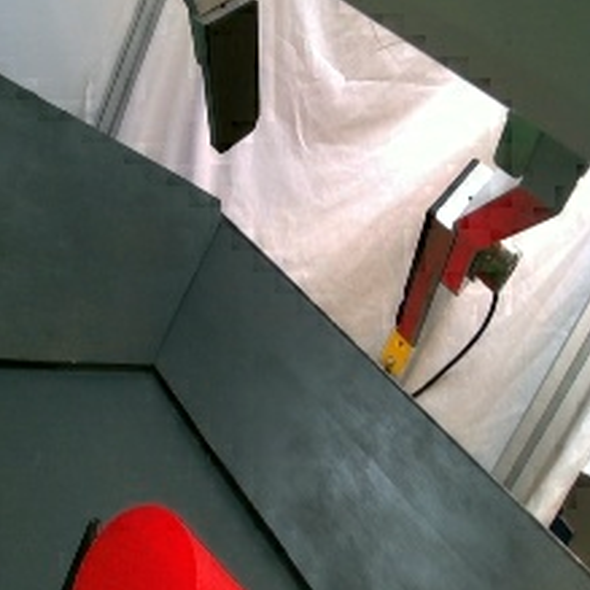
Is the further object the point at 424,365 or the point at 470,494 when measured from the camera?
the point at 424,365

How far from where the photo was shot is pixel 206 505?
0.406 m

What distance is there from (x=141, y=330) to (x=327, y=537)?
27.8cm

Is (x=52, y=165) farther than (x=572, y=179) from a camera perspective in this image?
Yes

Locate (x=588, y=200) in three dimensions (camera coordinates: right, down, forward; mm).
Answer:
(365, -88, 525)

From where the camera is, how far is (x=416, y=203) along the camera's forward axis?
616mm

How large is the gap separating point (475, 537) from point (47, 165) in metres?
0.515

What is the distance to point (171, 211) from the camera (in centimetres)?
56.6

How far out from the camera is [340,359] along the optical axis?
1.724 ft

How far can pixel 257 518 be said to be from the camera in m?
0.435

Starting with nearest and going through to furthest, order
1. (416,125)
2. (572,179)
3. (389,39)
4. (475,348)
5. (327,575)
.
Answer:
(572,179) → (327,575) → (475,348) → (416,125) → (389,39)

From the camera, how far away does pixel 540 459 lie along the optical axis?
0.480 m

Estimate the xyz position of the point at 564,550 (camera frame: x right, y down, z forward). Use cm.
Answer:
(26.2, 18.7, 41.0)

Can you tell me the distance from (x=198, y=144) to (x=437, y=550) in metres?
0.703

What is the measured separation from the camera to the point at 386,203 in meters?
0.643

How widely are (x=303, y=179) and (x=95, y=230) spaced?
1.212ft

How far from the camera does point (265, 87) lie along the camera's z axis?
792 millimetres

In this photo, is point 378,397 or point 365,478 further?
point 378,397

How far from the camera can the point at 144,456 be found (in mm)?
401

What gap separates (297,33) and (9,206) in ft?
1.822

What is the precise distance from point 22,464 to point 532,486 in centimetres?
51.4

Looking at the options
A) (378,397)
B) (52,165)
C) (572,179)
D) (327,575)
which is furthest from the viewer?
(378,397)

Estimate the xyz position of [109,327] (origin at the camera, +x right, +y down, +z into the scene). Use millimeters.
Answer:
(-208, 27, 466)
